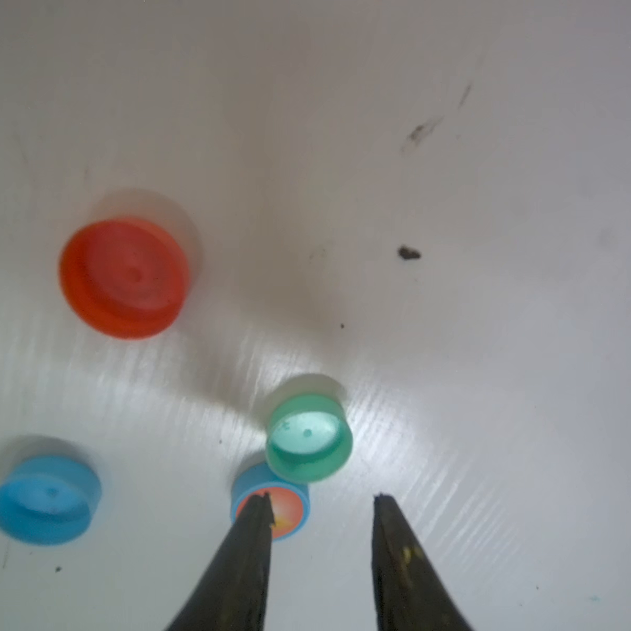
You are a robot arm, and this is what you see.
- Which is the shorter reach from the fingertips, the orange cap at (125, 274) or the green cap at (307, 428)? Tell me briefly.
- Closest is the green cap.
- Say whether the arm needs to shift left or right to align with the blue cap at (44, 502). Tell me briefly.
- It's left for the blue cap at (44, 502).
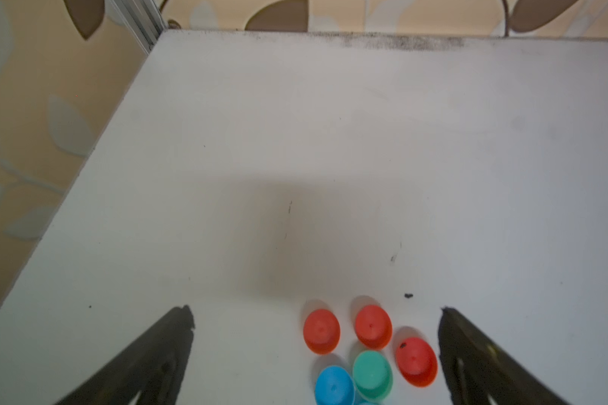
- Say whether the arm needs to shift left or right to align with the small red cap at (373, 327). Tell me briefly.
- It's right for the small red cap at (373, 327).
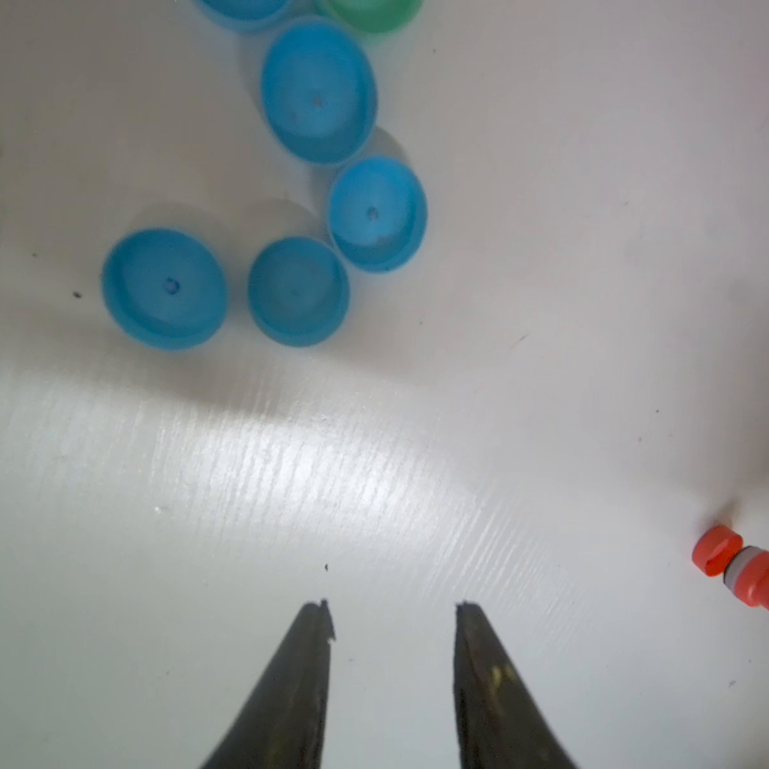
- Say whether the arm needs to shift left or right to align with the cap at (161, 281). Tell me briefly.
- It's left for the cap at (161, 281).
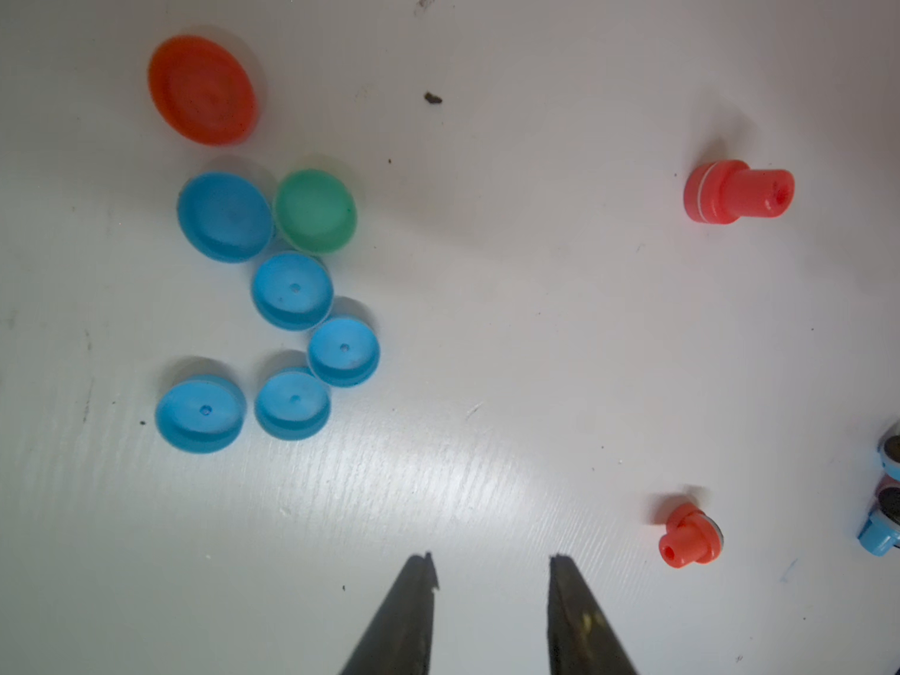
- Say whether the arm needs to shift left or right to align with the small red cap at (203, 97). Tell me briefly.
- It's left for the small red cap at (203, 97).
